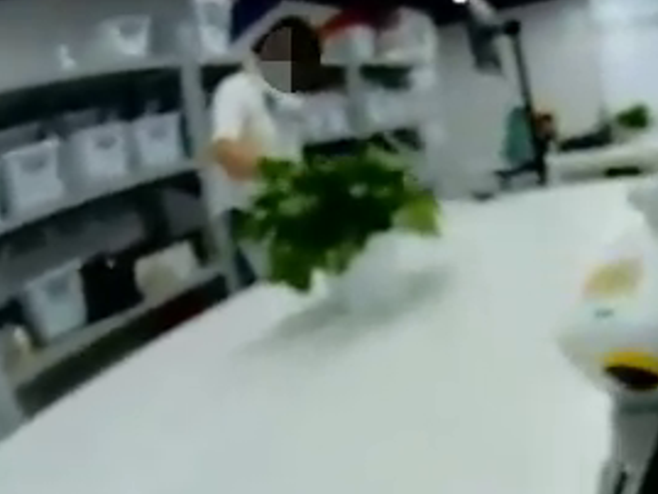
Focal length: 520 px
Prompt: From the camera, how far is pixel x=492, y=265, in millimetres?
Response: 962 mm

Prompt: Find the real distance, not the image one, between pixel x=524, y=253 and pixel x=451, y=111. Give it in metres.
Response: 4.533 m

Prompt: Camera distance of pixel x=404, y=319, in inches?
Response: 31.7 in

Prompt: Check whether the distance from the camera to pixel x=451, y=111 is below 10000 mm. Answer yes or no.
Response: Yes

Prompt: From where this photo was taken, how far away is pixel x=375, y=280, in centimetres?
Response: 88.1 cm

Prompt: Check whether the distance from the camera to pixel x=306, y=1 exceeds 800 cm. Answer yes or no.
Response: No

